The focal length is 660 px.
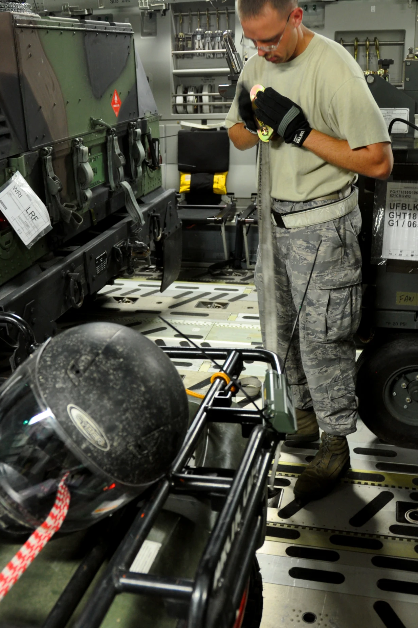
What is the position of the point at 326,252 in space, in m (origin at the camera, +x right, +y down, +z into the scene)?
(0.49, -0.26, 2.79)

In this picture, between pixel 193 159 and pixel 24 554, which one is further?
pixel 193 159

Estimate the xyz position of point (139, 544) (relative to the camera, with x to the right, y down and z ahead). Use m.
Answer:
(-0.13, 0.42, 1.21)

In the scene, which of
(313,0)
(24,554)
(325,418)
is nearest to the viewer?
(24,554)

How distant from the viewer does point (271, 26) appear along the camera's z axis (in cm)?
245

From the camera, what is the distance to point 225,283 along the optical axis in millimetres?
6085

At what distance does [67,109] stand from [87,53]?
553mm

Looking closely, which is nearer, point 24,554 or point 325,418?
point 24,554

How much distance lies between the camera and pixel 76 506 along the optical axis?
127 cm

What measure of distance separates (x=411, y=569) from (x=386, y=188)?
1.59 meters

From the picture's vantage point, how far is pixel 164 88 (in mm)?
7417

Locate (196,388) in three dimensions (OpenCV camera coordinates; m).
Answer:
(-0.08, 0.45, 4.03)

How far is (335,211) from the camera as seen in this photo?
2760 mm

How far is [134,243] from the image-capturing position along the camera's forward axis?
4688 mm

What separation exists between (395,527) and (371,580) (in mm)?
358

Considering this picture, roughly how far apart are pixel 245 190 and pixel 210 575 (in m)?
6.33

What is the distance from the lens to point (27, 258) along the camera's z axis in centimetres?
359

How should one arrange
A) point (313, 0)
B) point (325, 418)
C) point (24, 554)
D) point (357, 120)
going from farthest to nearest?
point (313, 0) > point (325, 418) > point (357, 120) > point (24, 554)

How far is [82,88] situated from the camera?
4.16m

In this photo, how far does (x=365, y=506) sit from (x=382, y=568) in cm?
39

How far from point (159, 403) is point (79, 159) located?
9.84 ft

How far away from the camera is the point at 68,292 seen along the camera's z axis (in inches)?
152

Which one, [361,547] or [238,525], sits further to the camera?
[361,547]
